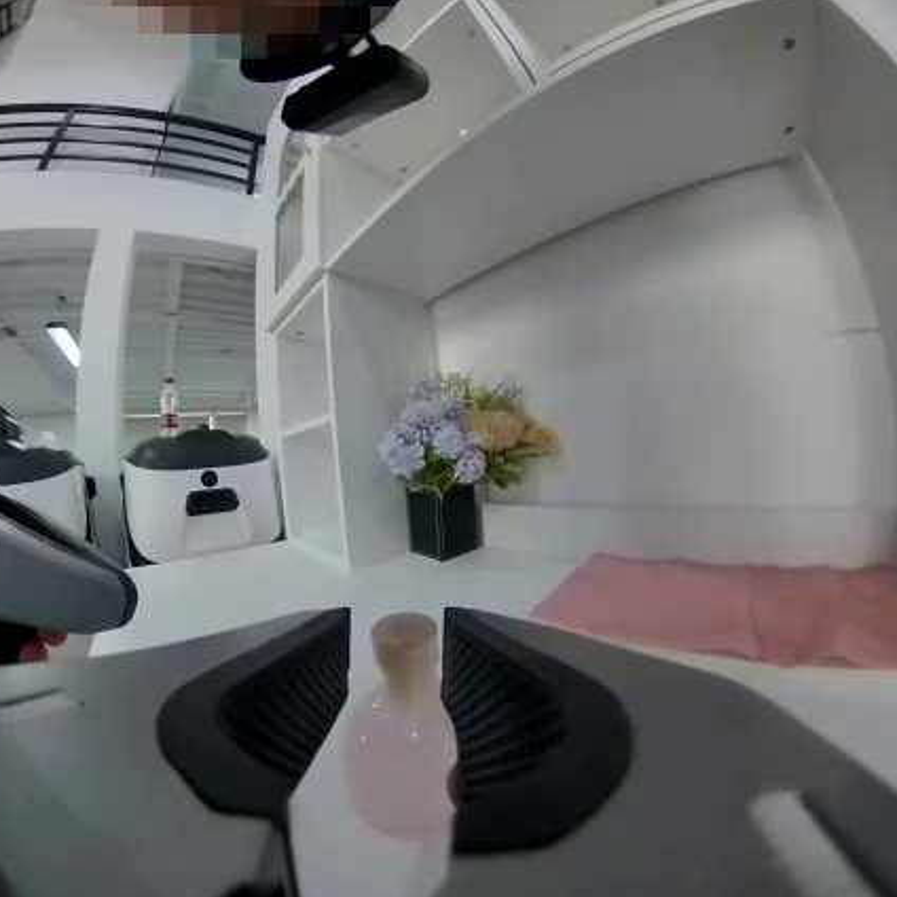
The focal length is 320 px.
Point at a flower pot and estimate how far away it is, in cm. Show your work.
Pixel: (445, 523)
Edge pixels: (409, 526), (478, 521)
Span in the image = sqrt((478 - 409)^2 + (526 - 521)^2) = 69 px
Actual span ≈ 11.9 cm
Depth = focal length * actual span / span in the image = 320 * 11.9 / 69 = 55.2 cm
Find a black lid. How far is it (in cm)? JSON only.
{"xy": [202, 449], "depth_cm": 92.6}
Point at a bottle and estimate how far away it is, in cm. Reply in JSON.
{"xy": [168, 388], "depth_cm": 101.7}
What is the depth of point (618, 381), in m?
0.39
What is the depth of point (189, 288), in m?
2.09
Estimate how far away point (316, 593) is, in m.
0.42
